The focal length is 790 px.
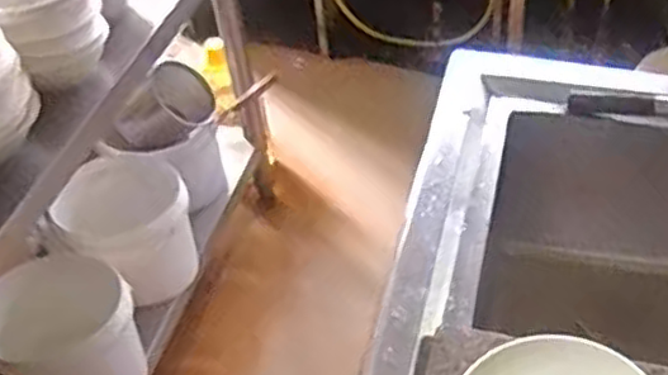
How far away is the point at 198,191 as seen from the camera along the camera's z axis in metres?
1.614

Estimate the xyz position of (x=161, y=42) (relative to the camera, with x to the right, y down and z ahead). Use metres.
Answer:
(-0.253, -0.219, 1.362)

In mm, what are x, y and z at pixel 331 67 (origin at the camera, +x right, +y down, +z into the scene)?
(9, -312, 2208)

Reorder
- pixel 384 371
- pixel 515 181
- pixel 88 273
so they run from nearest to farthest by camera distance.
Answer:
pixel 384 371
pixel 515 181
pixel 88 273

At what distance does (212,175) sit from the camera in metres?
1.614

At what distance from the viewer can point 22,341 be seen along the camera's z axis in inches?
53.50

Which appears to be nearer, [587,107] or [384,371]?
[384,371]

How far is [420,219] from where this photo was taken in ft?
2.648

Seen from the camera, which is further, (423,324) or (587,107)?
(587,107)

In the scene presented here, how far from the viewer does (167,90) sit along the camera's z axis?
158.2cm

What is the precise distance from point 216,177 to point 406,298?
943 millimetres

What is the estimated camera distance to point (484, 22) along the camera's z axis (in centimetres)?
201.3

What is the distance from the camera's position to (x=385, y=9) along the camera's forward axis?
6.974ft

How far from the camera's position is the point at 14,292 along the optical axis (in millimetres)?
1356

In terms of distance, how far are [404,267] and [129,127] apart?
0.952 meters

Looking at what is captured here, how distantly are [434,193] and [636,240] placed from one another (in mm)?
605

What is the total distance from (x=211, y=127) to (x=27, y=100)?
20.61 inches

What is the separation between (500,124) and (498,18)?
1.130 m

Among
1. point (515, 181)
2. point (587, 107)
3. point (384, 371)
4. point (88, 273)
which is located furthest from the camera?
point (88, 273)

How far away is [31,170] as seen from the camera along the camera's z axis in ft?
3.671

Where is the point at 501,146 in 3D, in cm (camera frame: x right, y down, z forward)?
(19.2, -4.8, 90.0)

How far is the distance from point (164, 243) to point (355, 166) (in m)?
0.941
